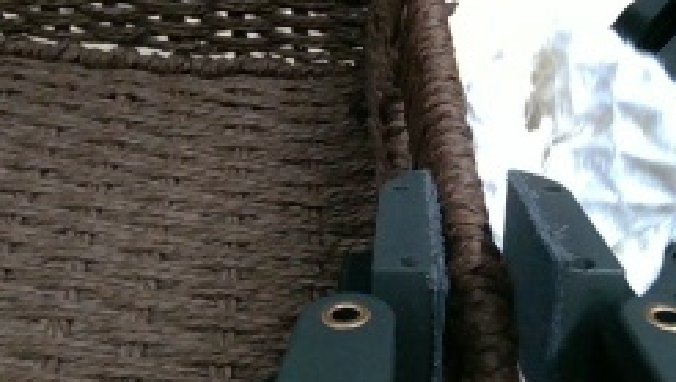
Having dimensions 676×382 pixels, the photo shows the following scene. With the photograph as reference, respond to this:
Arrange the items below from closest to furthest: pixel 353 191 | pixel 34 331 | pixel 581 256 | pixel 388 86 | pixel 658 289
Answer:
1. pixel 581 256
2. pixel 658 289
3. pixel 388 86
4. pixel 34 331
5. pixel 353 191

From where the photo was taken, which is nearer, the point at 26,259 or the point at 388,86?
the point at 388,86

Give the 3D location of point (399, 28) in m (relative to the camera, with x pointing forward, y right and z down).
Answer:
(0.171, 0.018, -0.047)

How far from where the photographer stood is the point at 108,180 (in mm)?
246

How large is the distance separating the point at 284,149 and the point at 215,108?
37 mm

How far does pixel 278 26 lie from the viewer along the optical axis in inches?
10.32

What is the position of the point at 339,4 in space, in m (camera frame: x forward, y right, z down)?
(0.251, 0.001, -0.078)

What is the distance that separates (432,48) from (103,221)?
0.15 m

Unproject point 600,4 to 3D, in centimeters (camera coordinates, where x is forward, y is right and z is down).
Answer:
(33.7, 15.7, -11.2)

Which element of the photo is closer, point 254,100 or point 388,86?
point 388,86

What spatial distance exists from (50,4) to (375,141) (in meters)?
0.15

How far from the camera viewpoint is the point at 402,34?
0.551 feet

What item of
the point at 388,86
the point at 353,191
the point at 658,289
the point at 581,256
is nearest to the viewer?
the point at 581,256

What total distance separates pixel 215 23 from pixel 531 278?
0.706 feet

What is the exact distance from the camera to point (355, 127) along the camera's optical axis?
0.848 feet

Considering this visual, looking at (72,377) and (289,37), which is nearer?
(72,377)

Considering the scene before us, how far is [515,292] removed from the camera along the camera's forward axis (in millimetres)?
90

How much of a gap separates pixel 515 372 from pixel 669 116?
0.266 feet

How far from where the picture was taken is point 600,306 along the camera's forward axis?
0.07 meters

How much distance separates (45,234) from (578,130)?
192 millimetres

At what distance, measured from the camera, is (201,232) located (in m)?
0.23

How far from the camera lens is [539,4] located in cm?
33.5

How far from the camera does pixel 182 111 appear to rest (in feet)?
0.87
